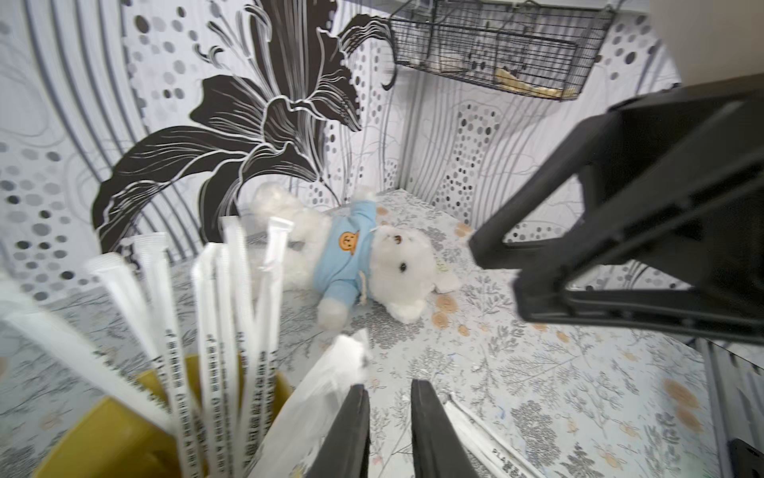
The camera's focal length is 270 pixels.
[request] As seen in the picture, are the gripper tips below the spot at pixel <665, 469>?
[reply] no
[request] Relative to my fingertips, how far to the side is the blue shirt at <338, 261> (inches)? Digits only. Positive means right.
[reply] -2.8
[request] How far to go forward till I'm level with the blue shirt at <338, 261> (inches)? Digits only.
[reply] 10.9
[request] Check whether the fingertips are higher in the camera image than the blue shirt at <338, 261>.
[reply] no
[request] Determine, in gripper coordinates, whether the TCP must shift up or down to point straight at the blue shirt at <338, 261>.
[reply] down
